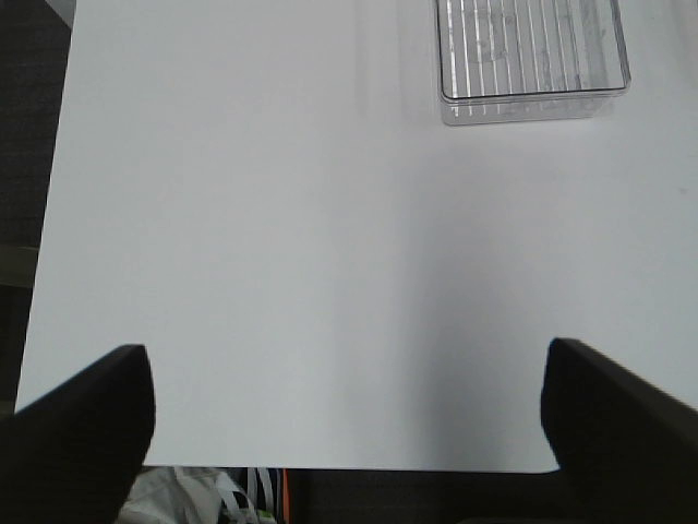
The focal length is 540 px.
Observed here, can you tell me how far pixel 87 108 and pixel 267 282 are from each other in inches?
8.95

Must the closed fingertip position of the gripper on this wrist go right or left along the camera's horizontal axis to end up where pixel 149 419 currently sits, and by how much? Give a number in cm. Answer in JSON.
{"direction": "left", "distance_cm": 4.3}

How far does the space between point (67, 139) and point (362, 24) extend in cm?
27.3

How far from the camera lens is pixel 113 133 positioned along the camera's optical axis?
1.515ft

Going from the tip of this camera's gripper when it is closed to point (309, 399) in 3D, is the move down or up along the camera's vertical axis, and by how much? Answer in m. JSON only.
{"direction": "down", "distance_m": 0.083}

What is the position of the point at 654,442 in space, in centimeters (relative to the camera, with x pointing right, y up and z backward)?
(4.7, -3.1, -8.3)

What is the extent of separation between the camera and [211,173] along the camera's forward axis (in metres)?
0.444

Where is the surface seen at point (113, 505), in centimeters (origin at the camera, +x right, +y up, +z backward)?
(-4.4, -5.0, -10.2)

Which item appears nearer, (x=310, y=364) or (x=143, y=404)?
(x=143, y=404)

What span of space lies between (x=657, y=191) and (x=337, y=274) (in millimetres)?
250

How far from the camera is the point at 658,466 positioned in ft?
0.268

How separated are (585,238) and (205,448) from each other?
0.314 m

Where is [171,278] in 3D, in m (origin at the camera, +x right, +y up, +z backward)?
(-0.136, -0.032, -0.419)

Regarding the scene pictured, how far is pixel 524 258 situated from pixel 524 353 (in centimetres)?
7.0

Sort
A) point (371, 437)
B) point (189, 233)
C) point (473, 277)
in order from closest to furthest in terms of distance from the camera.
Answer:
point (371, 437), point (473, 277), point (189, 233)

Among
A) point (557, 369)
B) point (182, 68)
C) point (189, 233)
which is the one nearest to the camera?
point (557, 369)

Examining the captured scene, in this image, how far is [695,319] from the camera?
381 mm

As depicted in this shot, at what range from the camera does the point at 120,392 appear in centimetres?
10.4

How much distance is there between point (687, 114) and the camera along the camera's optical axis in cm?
42.7

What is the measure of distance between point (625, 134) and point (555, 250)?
0.369 feet

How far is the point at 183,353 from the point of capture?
40.1 cm

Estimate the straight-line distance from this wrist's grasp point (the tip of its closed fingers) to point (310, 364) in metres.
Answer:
0.278

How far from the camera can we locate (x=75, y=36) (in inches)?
19.47

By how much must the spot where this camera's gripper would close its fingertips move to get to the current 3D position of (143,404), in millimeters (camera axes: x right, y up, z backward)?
(-43, -3, 6)

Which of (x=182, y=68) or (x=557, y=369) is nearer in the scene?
(x=557, y=369)

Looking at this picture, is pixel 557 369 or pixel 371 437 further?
pixel 371 437

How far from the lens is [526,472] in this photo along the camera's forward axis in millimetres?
358
